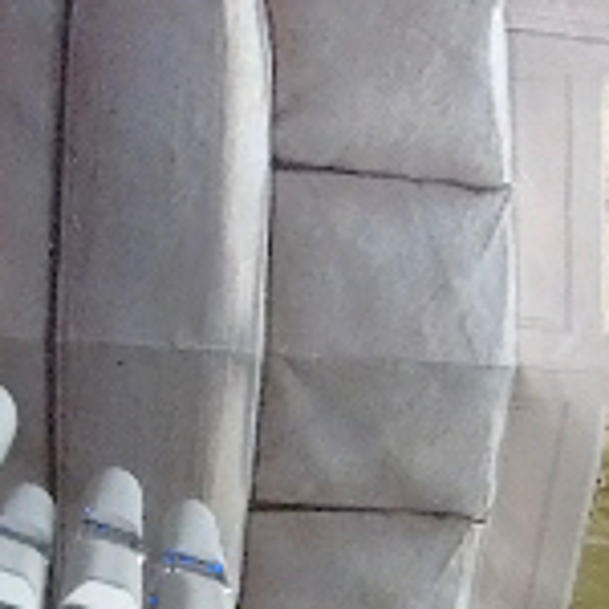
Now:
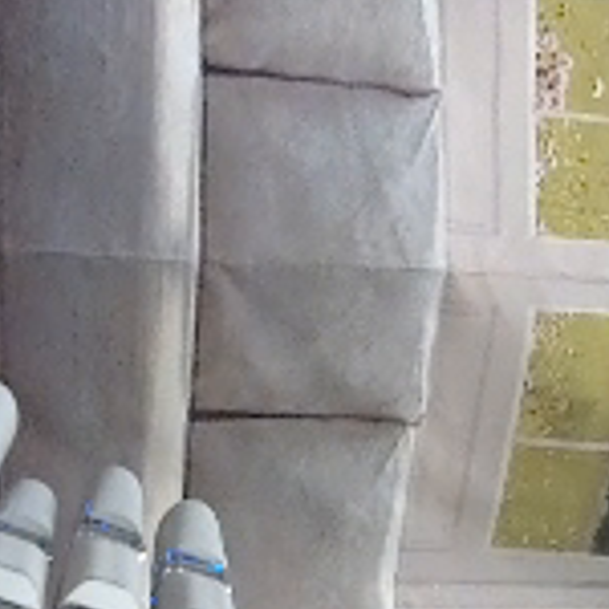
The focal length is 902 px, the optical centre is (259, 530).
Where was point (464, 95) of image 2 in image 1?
[536, 191]
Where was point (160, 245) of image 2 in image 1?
[224, 337]
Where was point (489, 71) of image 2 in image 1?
[561, 167]
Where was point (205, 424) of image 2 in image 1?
[263, 515]
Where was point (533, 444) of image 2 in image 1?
[605, 545]
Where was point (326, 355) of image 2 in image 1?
[390, 449]
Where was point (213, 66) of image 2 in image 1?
[282, 162]
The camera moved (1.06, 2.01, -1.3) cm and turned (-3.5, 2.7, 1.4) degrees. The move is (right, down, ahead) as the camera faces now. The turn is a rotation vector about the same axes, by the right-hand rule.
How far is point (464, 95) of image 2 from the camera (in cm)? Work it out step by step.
Match in image 1: (536, 191)
Lens distortion: small, but non-square pixels can throw off triangulation
Depth ≈ 56.6 cm
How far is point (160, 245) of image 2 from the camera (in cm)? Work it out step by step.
Match in image 1: (224, 337)
Lens distortion: small, but non-square pixels can throw off triangulation
Depth ≈ 53.8 cm
